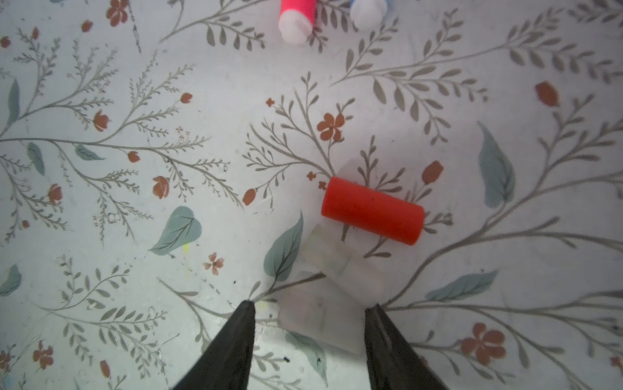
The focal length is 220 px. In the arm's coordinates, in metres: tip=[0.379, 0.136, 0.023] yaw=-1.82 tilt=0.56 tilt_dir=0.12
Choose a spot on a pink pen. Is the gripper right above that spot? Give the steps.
Pink pen: at (290, 22)
Spot straight below the gripper: (311, 305)
Gap right in the picture ≈ -0.005 m
Gap up in the picture ≈ 0.118 m
Picture right, in the arm's axes = (cos(yaw), sin(yaw)) = (cos(-1.82), sin(-1.82)) = (-0.247, -0.969)
Picture up, in the arm's axes = (-sin(yaw), cos(yaw)) = (0.969, -0.247)
Move = gap right × picture right + gap up × picture up = -0.005 × (-0.247, -0.969) + 0.118 × (0.969, -0.247) = (0.116, -0.024) m
New position = tip + move = (0.379, 0.136) + (0.116, -0.024) = (0.495, 0.112) m
Distance to move = √(0.116² + (-0.024)²) = 0.118 m
Lined up (within 0.02 m)? 0.118 ≥ 0.02, so no
